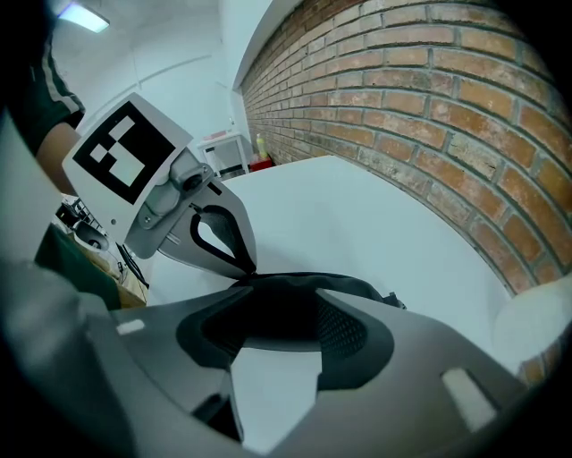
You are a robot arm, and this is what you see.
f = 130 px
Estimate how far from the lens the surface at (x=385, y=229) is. Approximately 0.214 m.
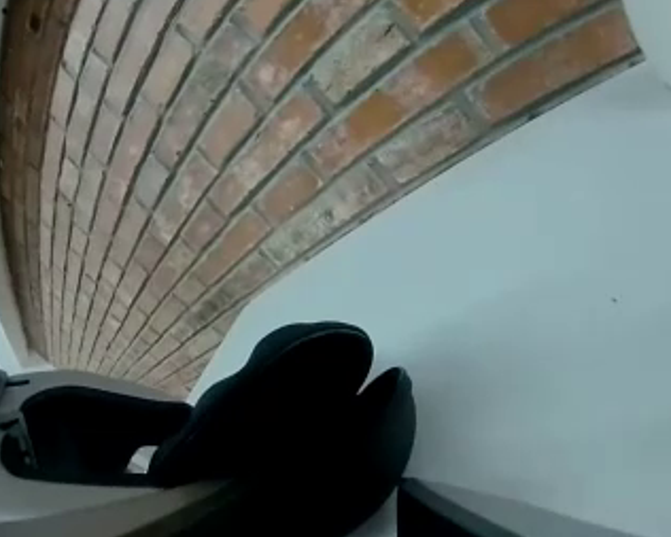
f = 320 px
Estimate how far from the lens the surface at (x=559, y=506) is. Approximately 0.073 m.
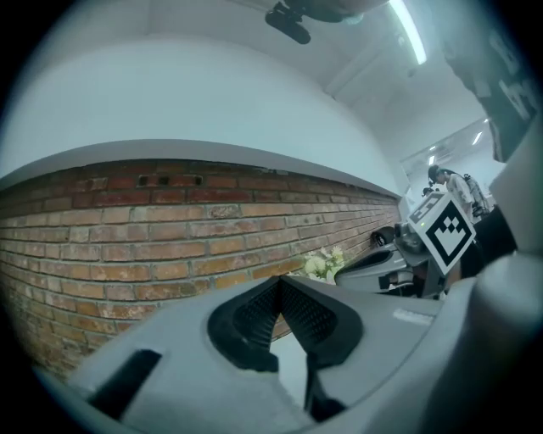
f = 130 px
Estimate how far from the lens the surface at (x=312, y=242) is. Approximately 0.577 m.
